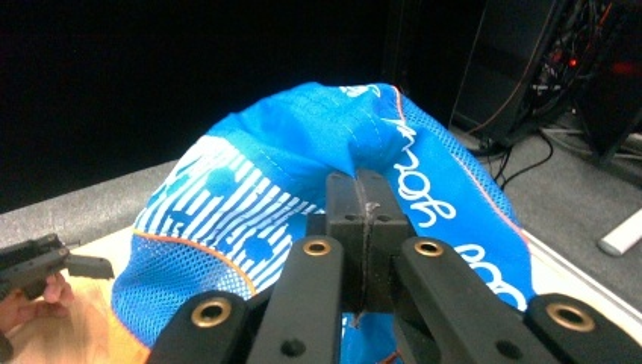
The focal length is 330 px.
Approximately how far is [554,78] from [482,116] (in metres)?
0.424

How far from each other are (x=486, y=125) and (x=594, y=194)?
0.511 m

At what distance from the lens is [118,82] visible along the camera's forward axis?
100.7cm

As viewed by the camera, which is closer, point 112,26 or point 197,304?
point 197,304

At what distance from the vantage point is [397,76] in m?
1.446

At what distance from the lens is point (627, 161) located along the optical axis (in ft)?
4.819

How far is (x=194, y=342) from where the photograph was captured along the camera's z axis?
53 millimetres

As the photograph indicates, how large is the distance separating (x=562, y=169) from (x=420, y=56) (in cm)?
82.1

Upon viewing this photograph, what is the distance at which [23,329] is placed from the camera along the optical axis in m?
0.343

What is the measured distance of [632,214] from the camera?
4.174 feet

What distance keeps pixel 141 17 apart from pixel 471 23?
1.101 m

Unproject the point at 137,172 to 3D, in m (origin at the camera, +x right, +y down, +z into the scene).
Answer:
(-0.699, -0.036, 1.250)

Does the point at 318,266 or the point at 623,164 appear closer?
the point at 318,266

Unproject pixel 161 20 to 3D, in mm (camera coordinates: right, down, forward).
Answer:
(-465, -470, 955)

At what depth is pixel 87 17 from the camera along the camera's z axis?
86.8 centimetres

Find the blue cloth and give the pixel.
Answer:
(364, 144)

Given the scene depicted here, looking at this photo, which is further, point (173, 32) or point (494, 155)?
point (494, 155)

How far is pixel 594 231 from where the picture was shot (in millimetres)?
1211
